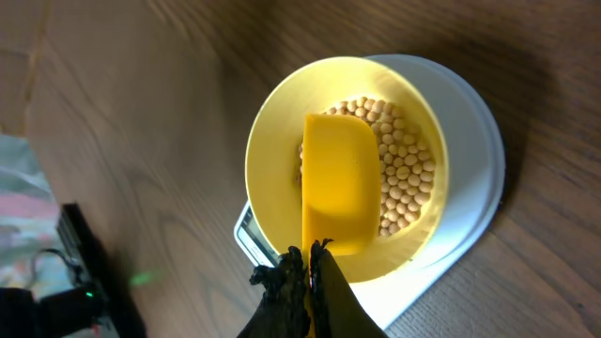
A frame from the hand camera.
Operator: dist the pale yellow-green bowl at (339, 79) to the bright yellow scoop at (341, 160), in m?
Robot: 0.076 m
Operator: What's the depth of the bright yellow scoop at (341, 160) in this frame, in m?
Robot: 0.113 m
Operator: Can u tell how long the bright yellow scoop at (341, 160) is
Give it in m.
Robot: 0.054 m
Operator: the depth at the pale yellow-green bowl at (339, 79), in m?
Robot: 0.172 m
